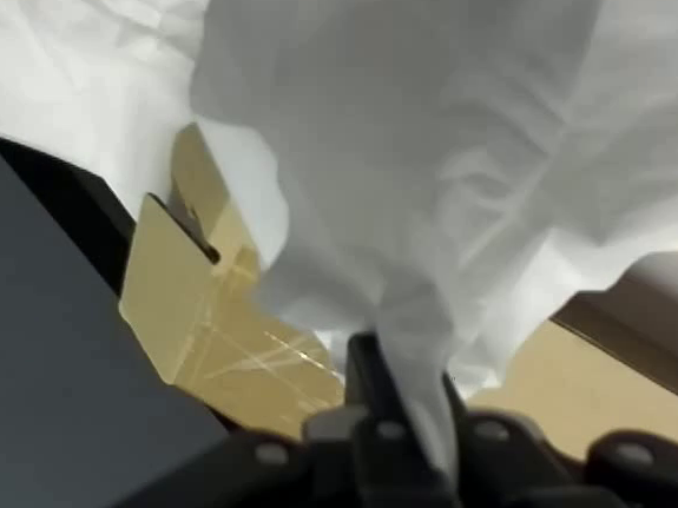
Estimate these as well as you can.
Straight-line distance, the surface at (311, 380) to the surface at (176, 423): 147.1 cm.
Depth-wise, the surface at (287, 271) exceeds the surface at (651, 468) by 3.9 cm.
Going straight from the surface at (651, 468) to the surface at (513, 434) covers 1.9 cm.
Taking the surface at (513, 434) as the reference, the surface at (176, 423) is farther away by 155.7 cm.
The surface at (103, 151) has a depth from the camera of 32.9 cm.
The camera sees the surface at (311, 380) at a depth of 28.2 cm.
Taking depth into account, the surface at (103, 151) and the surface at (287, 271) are 19.3 cm apart.
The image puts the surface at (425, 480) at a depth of 11.3 cm.
